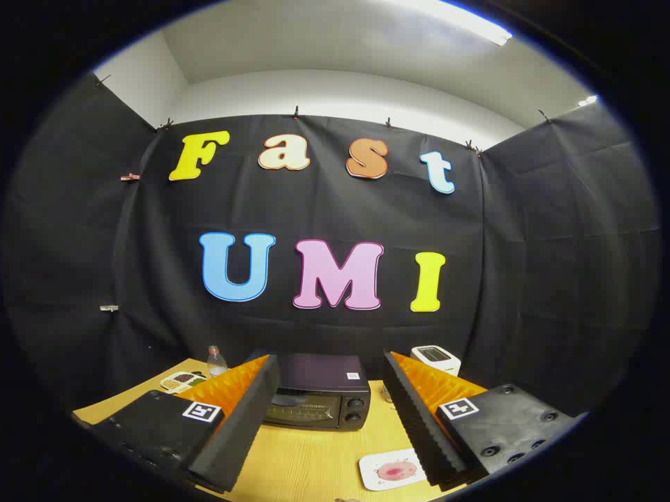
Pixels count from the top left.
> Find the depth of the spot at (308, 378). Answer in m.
0.474 m.
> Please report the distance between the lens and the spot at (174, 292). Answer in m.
0.813 m.
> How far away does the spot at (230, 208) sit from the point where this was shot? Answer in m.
0.905 m.
